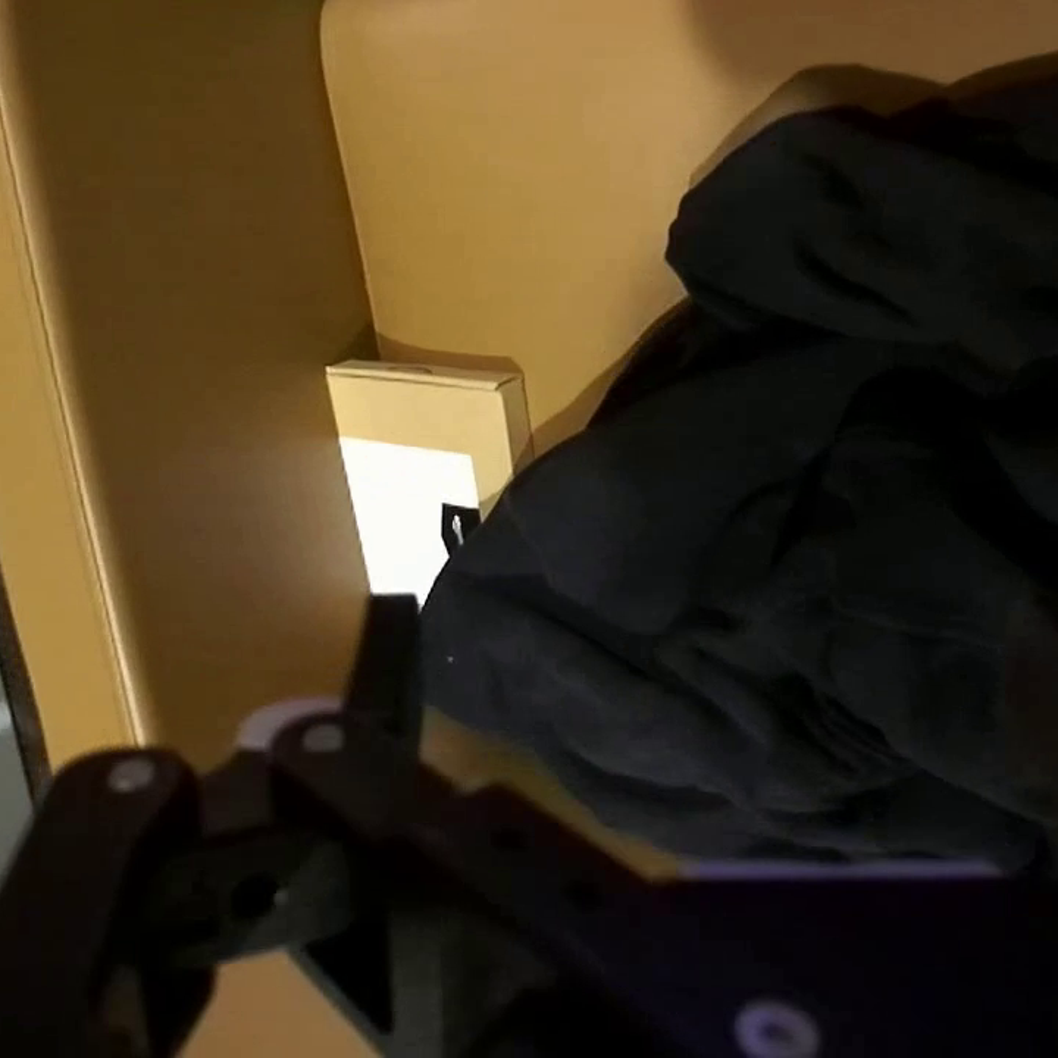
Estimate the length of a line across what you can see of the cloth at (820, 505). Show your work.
Physical size ≈ 40.7 cm
Edge pixels: (693, 854), (969, 99)
Size in the image = √((969 − 693)² + (854 − 99)²) = 804 px
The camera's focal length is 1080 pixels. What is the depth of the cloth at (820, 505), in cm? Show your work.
Distance from the camera = focal length × physical size / size in the image = 1080 × 40.7 / 804 = 54.7 cm
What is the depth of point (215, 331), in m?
0.668
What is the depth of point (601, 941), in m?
0.079
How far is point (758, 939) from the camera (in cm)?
8.1
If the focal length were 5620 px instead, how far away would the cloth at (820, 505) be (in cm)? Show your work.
Distance from the camera = focal length × physical size / size in the image = 5620 × 40.7 / 804 = 284.5 cm
